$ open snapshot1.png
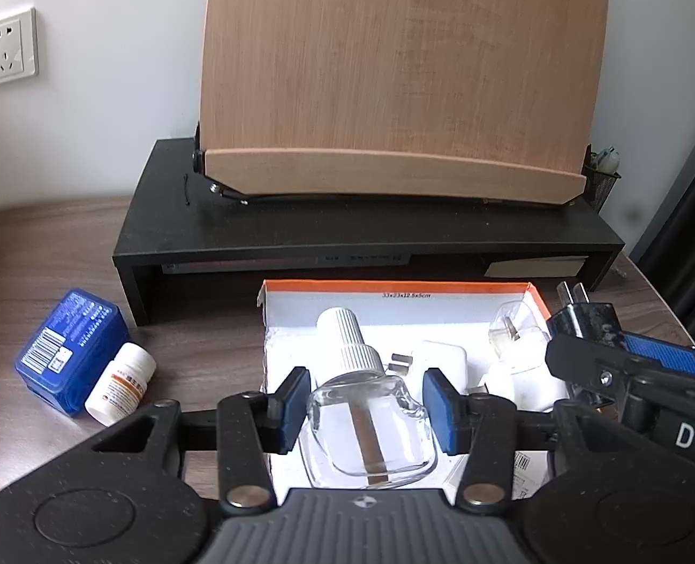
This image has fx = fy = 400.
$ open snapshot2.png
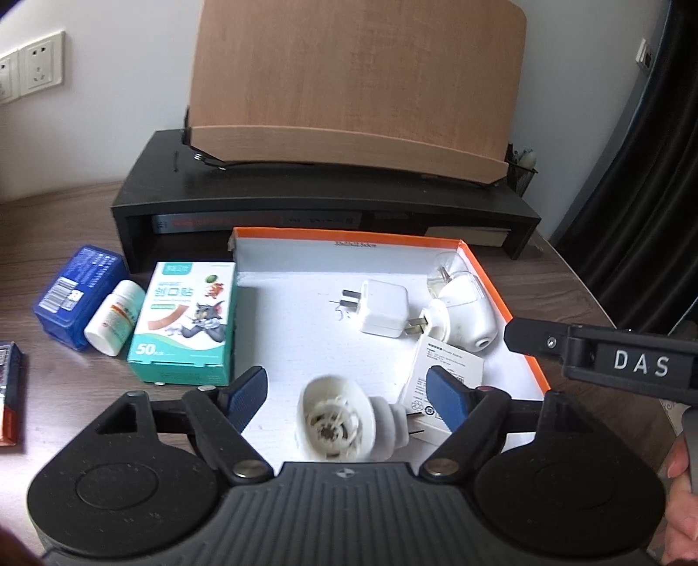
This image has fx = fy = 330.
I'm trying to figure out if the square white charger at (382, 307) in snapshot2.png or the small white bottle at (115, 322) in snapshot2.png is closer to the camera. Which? the small white bottle
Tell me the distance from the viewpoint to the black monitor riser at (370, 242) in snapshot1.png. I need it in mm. Depth: 295 mm.
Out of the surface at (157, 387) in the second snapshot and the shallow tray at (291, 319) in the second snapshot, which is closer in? Going with the surface at (157, 387) in the second snapshot.
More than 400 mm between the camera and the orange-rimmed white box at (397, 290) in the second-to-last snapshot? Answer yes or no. no
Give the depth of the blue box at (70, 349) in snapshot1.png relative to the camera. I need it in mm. I'd say 233 mm.
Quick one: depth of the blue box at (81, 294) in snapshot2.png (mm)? The depth is 197 mm.
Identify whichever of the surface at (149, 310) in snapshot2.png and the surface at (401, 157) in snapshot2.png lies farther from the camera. Probably the surface at (401, 157) in snapshot2.png.
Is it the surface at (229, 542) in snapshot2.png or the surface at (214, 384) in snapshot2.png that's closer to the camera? The surface at (229, 542) in snapshot2.png sits closer.
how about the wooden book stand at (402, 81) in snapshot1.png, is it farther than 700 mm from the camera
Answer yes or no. no
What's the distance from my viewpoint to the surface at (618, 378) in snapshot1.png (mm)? It's about 99 mm away.
